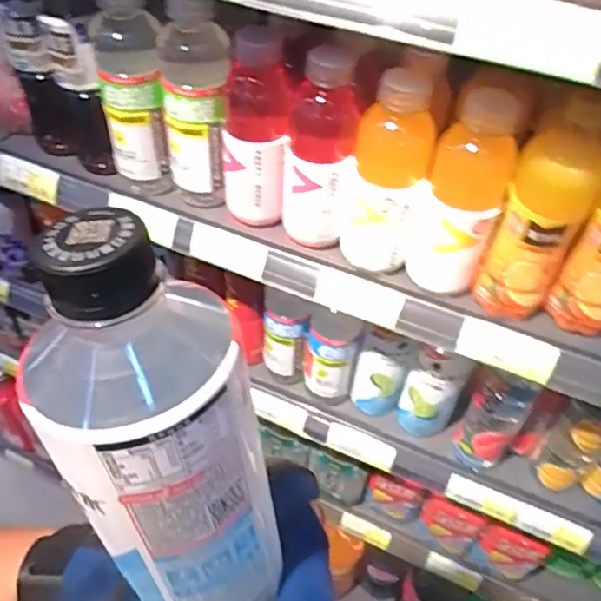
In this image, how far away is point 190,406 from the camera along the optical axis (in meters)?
0.16

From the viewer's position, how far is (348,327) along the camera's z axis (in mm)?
721

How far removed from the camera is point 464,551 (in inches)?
36.31

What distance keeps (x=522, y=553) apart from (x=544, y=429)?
0.761 feet

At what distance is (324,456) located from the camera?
89.9 cm

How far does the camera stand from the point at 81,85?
57.8cm

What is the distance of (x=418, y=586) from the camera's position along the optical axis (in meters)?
1.05

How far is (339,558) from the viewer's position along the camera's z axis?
1.11 m

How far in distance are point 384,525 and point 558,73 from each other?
79.4 centimetres

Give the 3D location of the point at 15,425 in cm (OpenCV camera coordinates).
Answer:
(-66.8, 29.2, 136.9)

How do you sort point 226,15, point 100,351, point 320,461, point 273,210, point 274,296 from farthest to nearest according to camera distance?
point 320,461 > point 274,296 > point 273,210 > point 226,15 > point 100,351

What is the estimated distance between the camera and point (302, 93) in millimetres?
494

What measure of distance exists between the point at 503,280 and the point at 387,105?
18.3cm

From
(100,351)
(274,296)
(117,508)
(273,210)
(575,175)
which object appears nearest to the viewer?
(100,351)

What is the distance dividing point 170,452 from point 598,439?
591 mm

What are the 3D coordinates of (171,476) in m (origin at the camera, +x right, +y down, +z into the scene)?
(-0.038, 0.051, 0.170)

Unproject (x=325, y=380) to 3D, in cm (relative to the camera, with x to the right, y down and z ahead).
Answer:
(3.2, 10.4, 75.8)

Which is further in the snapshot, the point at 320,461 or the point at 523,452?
the point at 320,461

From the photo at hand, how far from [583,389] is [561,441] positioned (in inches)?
8.91

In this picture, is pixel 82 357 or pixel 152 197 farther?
pixel 152 197

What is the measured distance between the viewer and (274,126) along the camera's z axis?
1.885 ft

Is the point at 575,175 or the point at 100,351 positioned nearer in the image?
the point at 100,351

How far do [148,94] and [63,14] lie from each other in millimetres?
100
